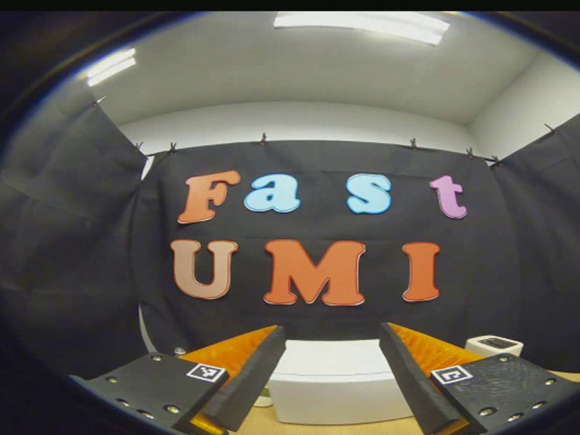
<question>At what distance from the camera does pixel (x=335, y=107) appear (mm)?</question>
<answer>2096 mm from the camera.</answer>
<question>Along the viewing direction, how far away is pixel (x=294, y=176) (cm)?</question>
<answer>The camera is 110.0 cm from pixel (x=294, y=176).</answer>
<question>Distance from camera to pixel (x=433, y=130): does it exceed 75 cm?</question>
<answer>Yes.</answer>
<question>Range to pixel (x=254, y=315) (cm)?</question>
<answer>It's about 79.8 cm away.</answer>
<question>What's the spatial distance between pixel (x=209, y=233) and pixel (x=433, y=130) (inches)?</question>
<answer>Estimated: 89.3 in.</answer>
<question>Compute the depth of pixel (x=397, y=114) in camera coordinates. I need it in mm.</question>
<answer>That's 2012 mm.</answer>
